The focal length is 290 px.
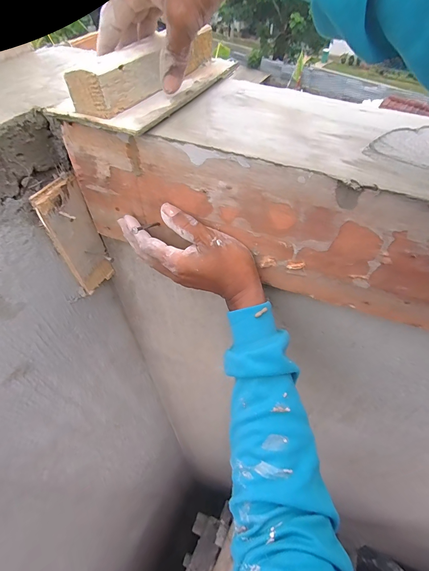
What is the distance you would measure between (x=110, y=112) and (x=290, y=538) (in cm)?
39.1

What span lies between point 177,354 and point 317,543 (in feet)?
1.492

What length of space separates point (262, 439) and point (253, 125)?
0.965 feet

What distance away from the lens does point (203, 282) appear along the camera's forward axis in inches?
12.05

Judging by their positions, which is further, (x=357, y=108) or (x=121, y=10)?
(x=357, y=108)

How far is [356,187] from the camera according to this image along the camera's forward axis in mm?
217

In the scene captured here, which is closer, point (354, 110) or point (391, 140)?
point (391, 140)

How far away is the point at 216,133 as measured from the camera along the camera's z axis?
25.0cm

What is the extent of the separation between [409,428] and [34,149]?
0.715m

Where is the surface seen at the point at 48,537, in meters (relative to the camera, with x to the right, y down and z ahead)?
(-0.355, 0.541, 0.621)

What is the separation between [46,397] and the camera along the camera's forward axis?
0.446 m

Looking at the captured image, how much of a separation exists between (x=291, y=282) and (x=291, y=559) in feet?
0.797

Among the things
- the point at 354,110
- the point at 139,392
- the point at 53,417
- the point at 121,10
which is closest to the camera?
the point at 121,10

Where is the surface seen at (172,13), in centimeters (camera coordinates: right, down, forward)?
(-3.1, -20.5, 21.8)

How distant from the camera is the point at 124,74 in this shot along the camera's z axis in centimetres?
24.3

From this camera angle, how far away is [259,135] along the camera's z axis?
254 mm

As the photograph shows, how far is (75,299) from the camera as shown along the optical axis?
419mm

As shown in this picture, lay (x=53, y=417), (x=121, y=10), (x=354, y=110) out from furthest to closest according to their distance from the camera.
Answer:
(x=53, y=417), (x=354, y=110), (x=121, y=10)

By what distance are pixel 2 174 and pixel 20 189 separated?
1.15 inches

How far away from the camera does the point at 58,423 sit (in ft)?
1.645

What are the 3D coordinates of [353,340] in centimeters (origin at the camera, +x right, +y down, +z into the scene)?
(18.7, 7.5, 38.9)

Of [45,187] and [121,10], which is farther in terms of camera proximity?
[45,187]

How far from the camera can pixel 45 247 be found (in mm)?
341
